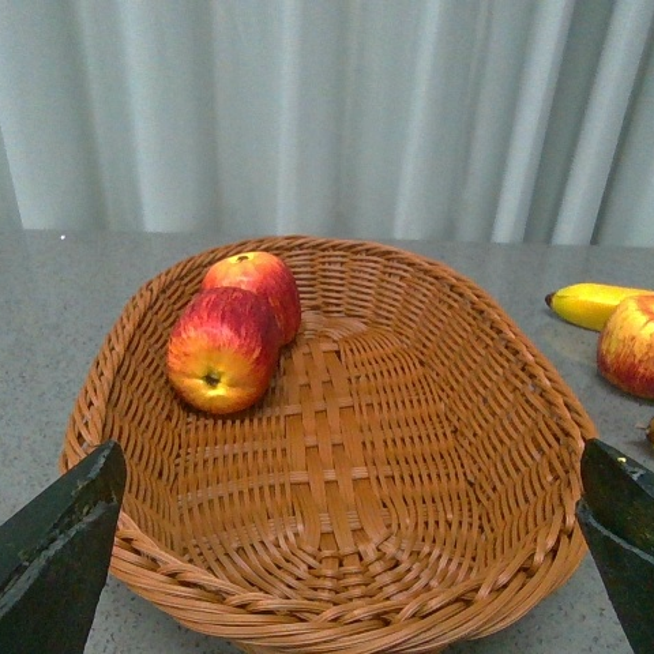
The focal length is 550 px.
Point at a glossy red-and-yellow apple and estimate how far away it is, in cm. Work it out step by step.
Location: (224, 341)
Endpoints: (208, 410), (239, 287)
Size in pixels = sqrt((239 - 208)^2 + (410 - 287)^2) = 127 px
Real size: about 7.5 cm
Depth = focal length * real size / size in pixels = 550 * 7.5 / 127 = 32.5 cm
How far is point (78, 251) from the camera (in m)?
0.60
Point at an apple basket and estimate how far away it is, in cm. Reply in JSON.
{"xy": [382, 507], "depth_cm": 27.4}
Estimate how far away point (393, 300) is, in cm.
42.2
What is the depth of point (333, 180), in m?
0.65
